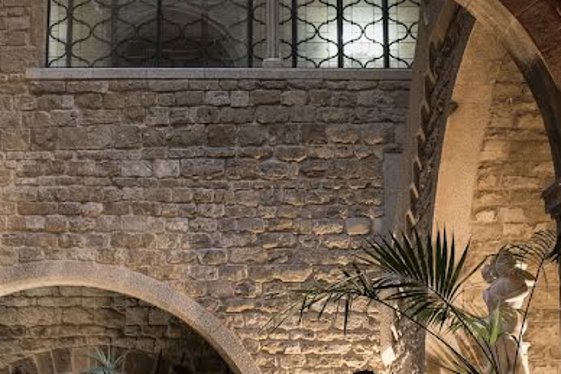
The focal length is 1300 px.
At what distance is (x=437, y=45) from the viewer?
9.88 m

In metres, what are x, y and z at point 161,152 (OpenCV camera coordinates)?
(-1.16, -0.34, 12.67)

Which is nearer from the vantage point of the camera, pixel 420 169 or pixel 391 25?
pixel 420 169

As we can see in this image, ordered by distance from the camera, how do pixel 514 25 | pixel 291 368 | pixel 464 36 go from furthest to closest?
1. pixel 291 368
2. pixel 464 36
3. pixel 514 25

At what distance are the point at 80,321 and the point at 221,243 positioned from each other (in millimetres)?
2517

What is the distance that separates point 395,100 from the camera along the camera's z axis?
41.8ft

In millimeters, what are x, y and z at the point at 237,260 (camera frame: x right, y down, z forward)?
(-409, 706, 12474)

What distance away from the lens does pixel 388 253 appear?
6.40 m

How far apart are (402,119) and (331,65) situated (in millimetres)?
1034

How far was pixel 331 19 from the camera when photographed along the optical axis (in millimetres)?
13501

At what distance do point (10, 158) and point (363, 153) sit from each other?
342cm

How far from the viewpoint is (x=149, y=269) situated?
12.5 m

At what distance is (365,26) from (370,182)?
5.96 feet

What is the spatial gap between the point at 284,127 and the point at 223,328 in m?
2.05

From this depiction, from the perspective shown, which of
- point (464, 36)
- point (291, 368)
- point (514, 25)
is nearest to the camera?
point (514, 25)

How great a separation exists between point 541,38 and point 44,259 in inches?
282

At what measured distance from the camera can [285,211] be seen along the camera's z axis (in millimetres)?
12563

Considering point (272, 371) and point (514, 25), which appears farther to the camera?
point (272, 371)

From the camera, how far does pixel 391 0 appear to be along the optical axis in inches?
532

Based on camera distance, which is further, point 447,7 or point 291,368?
point 291,368

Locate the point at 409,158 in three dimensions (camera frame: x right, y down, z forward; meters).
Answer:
(1.05, -0.23, 10.73)

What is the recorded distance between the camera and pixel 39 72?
41.9 feet

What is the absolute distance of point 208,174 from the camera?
12644 mm
